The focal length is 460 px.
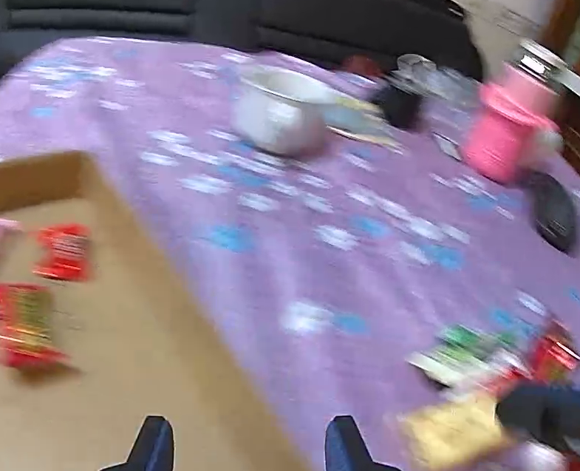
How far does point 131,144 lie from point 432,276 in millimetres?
278

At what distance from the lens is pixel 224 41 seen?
135.3cm

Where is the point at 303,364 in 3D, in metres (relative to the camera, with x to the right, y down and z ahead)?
(0.008, 0.072, 0.250)

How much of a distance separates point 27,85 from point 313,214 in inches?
14.22

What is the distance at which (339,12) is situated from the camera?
1.411 metres

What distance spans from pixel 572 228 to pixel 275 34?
46.77 inches

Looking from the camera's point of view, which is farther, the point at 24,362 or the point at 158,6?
the point at 158,6

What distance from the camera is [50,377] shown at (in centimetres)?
19.3

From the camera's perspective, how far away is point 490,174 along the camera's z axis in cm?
54.9

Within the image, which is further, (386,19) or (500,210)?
(386,19)

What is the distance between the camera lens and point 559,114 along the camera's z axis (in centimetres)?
139.6

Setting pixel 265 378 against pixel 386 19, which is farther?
pixel 386 19

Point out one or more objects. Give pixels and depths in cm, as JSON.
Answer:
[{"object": "cardboard tray", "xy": [178, 373], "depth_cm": 22.2}, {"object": "metal pot", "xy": [278, 110], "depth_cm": 38.7}]

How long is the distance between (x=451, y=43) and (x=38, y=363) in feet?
5.614

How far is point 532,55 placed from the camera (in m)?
0.470

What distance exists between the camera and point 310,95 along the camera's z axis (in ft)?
1.455

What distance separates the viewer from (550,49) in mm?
1470

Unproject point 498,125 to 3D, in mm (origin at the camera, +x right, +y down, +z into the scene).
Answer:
(261, -145, 518)
